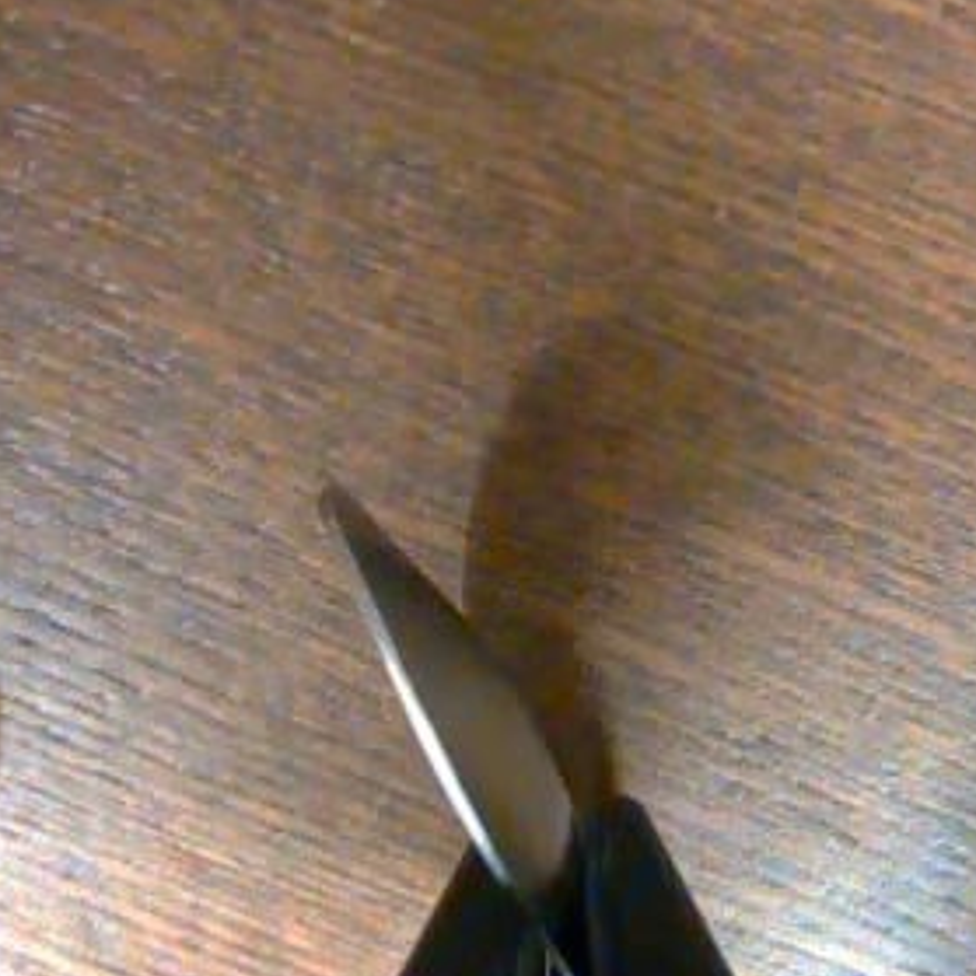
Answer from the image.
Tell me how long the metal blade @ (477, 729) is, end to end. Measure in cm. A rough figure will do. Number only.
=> 3
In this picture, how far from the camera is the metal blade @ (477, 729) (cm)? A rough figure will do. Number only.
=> 9
